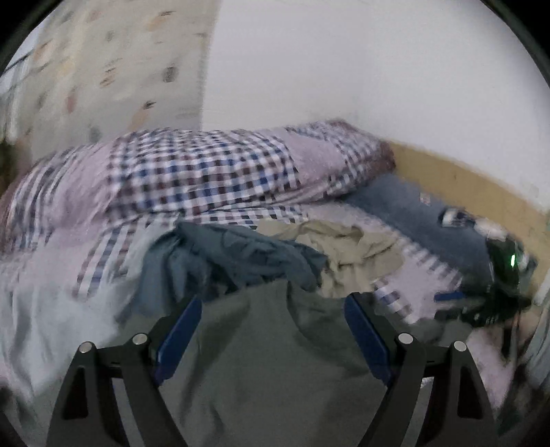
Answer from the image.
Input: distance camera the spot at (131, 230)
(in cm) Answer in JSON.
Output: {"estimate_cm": 49.8}
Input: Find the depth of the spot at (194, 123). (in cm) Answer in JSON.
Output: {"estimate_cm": 92.8}
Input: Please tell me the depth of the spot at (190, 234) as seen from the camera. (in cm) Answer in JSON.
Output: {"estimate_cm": 32.3}
